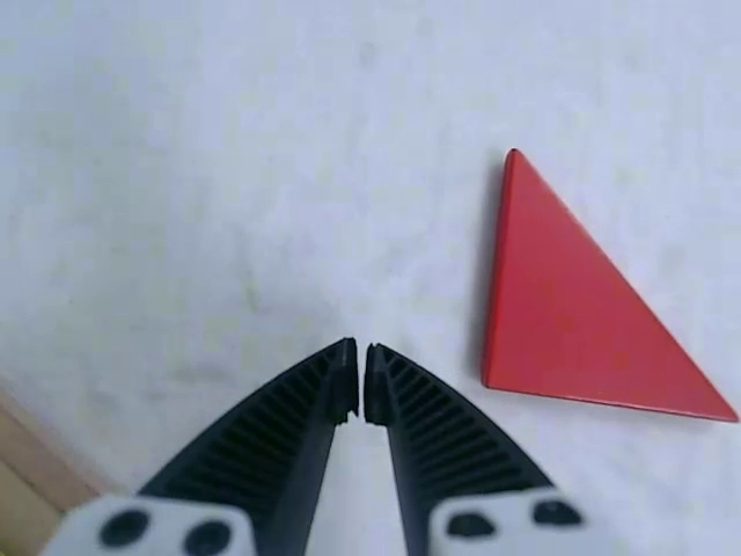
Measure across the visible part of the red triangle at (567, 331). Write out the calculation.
Physical span ~ 4.8 cm
Endpoints: (497, 390), (628, 282)
Apparent span = sqrt((628 - 497)**2 + (390 - 282)**2) = 170 px
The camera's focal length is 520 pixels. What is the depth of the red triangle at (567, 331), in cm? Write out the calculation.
Distance from the camera = focal length * physical span / apparent span = 520 * 4.8 / 170 = 14.7 cm
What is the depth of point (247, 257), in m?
0.16
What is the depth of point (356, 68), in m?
0.16
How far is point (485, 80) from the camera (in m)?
0.16
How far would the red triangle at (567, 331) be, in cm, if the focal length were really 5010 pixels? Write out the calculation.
Distance from the camera = focal length * physical span / apparent span = 5010 * 4.8 / 170 = 141.5 cm
